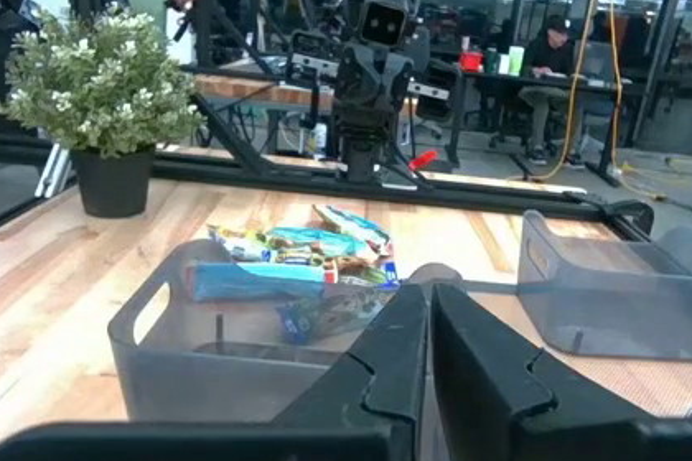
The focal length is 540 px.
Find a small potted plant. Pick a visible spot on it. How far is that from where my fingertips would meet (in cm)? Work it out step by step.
Where the fingertips would meet: at (439, 310), depth: about 10.9 cm
Small potted plant: at (99, 83), depth: about 49.5 cm
Ahead = object depth - fingertip depth = 49.5 - 10.9 = 38.6 cm
Right of the fingertips: about -27.7 cm
Down from the fingertips: about -14.5 cm
Straight-line distance = sqrt(ahead^2 + right^2 + down^2) = sqrt(38.6^2 + (-27.7)^2 + (-14.5)^2) = 49.7 cm
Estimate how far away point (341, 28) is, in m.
0.601
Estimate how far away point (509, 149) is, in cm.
521.6
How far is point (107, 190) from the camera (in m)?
0.575
